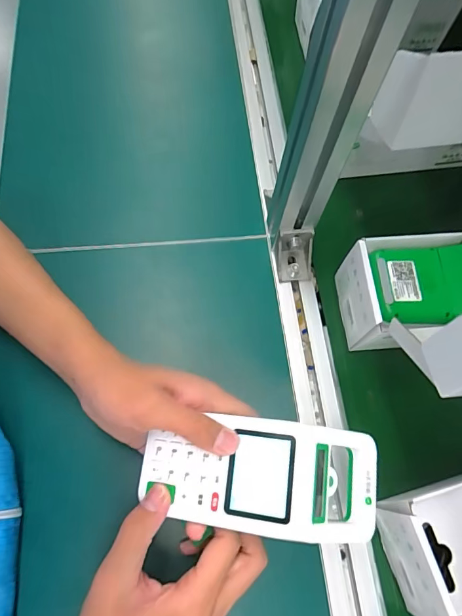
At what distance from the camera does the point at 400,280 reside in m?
0.36

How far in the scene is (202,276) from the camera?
16.92 inches

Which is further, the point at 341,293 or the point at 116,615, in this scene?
the point at 341,293

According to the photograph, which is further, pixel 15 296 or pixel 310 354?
pixel 310 354

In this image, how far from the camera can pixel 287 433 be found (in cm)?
26.9

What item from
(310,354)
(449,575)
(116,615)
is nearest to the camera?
(116,615)

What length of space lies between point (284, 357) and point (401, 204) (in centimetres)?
32.4

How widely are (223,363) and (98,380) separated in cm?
17.9

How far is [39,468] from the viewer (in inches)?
13.15

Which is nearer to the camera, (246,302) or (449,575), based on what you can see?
(449,575)

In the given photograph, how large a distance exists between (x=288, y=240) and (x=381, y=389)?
20.3 centimetres

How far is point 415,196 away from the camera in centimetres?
58.3

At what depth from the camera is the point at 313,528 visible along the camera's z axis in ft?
0.83

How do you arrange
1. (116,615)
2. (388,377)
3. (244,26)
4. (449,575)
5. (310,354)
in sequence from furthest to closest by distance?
1. (244,26)
2. (388,377)
3. (310,354)
4. (449,575)
5. (116,615)

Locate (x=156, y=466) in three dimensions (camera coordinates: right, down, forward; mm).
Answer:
(-53, 114, 273)

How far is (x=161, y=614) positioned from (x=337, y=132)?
35.1 centimetres

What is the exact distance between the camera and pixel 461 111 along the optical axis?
13.21 inches

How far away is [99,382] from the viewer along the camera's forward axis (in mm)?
269

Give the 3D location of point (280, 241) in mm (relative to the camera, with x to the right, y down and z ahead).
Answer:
(50, -65, 412)

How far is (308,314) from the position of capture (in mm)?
419

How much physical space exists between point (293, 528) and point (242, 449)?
0.192 feet

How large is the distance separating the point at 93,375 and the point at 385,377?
0.33 metres

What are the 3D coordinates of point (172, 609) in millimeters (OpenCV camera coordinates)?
(-37, 189, 234)
